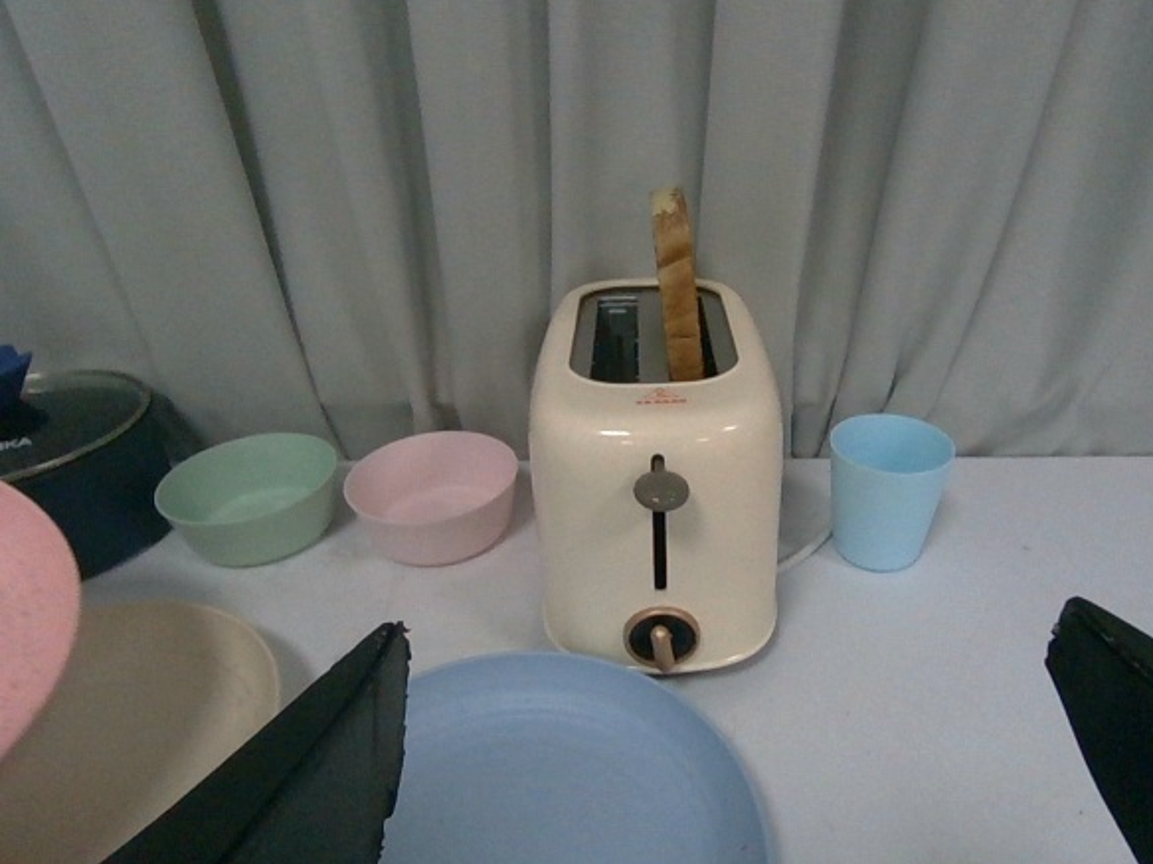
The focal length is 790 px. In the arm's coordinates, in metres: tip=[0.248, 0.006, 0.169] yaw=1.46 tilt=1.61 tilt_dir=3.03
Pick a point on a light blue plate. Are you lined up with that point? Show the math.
Light blue plate: pixel (568, 787)
Going straight down, the gripper lands: below the image
Error right in the image ≈ -0.046 m
Error up in the image ≈ 0.180 m
Image right, in the arm's axes = (cos(yaw), sin(yaw)) = (cos(1.46), sin(1.46)) = (0.111, 0.994)
Image up, in the arm's axes = (-sin(yaw), cos(yaw)) = (-0.994, 0.111)
Move = error right × image right + error up × image up = -0.046 × (0.111, 0.994) + 0.180 × (-0.994, 0.111) = (-0.184, -0.026) m
Goal = tip + move = (0.248, 0.006) + (-0.184, -0.026) = (0.064, -0.020) m
Length of the move = √((-0.184)² + (-0.026)²) = 0.186 m
Lined up (within 0.02 m)? 0.186 ≥ 0.02, so no
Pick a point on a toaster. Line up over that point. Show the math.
Toaster: pixel (657, 471)
Going straight down, the gripper lands: below the image
Error right in the image ≈ 0.000 m
Error up in the image ≈ 0.235 m
Image right, in the arm's axes = (cos(yaw), sin(yaw)) = (cos(1.46), sin(1.46)) = (0.111, 0.994)
Image up, in the arm's axes = (-sin(yaw), cos(yaw)) = (-0.994, 0.111)
Move = error right × image right + error up × image up = 0.000 × (0.111, 0.994) + 0.235 × (-0.994, 0.111) = (-0.234, 0.026) m
Goal = tip + move = (0.248, 0.006) + (-0.234, 0.026) = (0.014, 0.032) m
Length of the move = √((-0.234)² + 0.026²) = 0.235 m
Lined up before the move (within 0.02 m)? 0.235 ≥ 0.02, so no
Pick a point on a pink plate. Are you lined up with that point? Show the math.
Pink plate: pixel (36, 560)
Going straight down, the gripper lands: below the image
Error right in the image ≈ -0.285 m
Error up in the image ≈ 0.215 m
Image right, in the arm's axes = (cos(yaw), sin(yaw)) = (cos(1.46), sin(1.46)) = (0.111, 0.994)
Image up, in the arm's axes = (-sin(yaw), cos(yaw)) = (-0.994, 0.111)
Move = error right × image right + error up × image up = -0.285 × (0.111, 0.994) + 0.215 × (-0.994, 0.111) = (-0.245, -0.259) m
Goal = tip + move = (0.248, 0.006) + (-0.245, -0.259) = (0.003, -0.253) m
Length of the move = √((-0.245)² + (-0.259)²) = 0.357 m
Lined up (within 0.02 m)? 0.357 ≥ 0.02, so no
